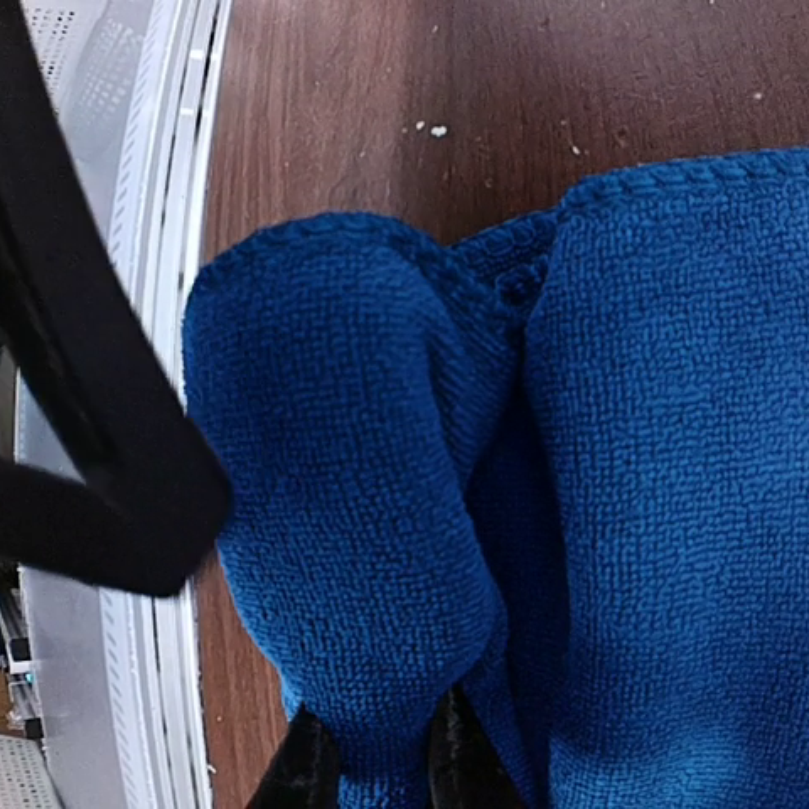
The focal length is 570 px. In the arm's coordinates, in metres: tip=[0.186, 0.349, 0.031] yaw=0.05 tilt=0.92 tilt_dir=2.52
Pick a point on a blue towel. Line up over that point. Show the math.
Blue towel: at (568, 464)
Spot straight below the gripper: (468, 671)
Error right in the image ≈ 0.033 m
Error up in the image ≈ 0.043 m
Image right, in the arm's axes = (cos(yaw), sin(yaw)) = (cos(0.05), sin(0.05)) = (0.999, 0.050)
Image up, in the arm's axes = (-sin(yaw), cos(yaw)) = (-0.050, 0.999)
Move = error right × image right + error up × image up = 0.033 × (0.999, 0.050) + 0.043 × (-0.050, 0.999) = (0.031, 0.045) m
Target = tip + move = (0.186, 0.349) + (0.031, 0.045) = (0.217, 0.394) m
Distance to move = √(0.031² + 0.045²) = 0.055 m
Lined up already (within 0.02 m)? 0.055 ≥ 0.02, so no
